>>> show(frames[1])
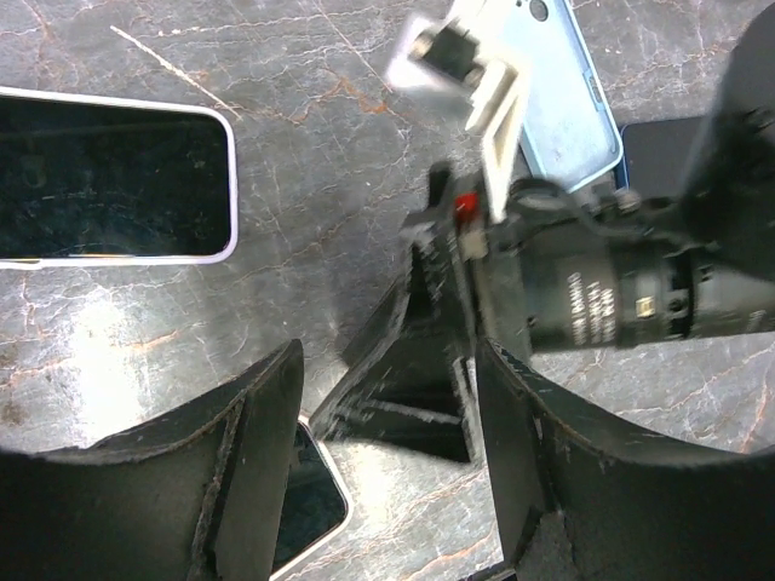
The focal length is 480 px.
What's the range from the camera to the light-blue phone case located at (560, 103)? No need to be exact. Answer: ~33 centimeters
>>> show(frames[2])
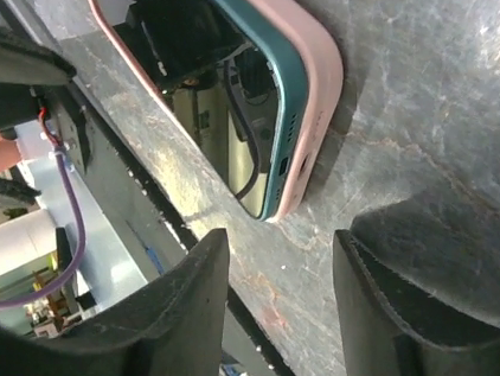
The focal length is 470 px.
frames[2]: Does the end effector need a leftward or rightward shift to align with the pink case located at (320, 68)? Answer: right
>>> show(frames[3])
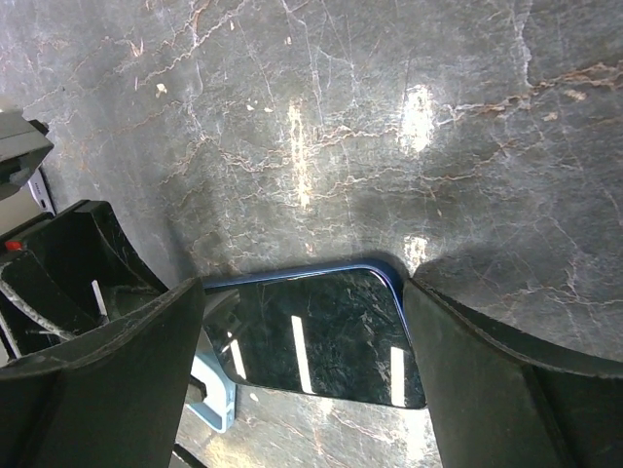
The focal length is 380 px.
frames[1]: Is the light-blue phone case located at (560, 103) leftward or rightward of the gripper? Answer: right
